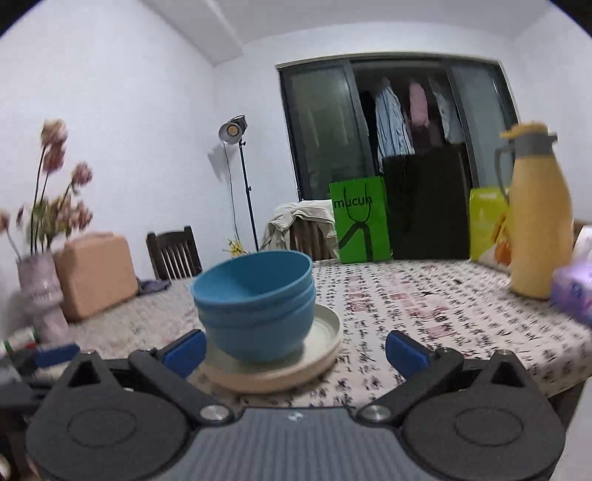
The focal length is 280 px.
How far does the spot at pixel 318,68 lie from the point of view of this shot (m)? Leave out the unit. 2.136
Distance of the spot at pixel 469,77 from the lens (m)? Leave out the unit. 1.916
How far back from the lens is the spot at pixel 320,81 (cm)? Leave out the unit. 217.7
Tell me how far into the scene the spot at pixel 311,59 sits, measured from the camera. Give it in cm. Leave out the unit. 206.1
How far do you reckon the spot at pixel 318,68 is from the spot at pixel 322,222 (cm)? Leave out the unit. 171.8
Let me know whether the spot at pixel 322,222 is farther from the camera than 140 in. no
